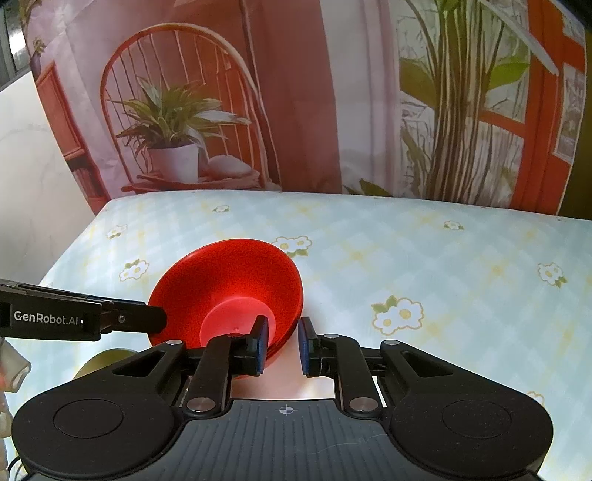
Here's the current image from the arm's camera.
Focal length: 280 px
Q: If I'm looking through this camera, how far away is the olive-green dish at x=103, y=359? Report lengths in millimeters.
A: 171 mm
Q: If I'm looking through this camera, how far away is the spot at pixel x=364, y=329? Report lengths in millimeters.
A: 217 mm
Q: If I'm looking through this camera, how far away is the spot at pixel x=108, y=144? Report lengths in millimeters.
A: 550 mm
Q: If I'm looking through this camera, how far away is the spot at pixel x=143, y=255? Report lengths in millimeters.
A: 345 mm
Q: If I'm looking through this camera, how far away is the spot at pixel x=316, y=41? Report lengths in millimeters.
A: 285 mm
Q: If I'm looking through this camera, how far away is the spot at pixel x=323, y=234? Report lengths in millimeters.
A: 313 mm
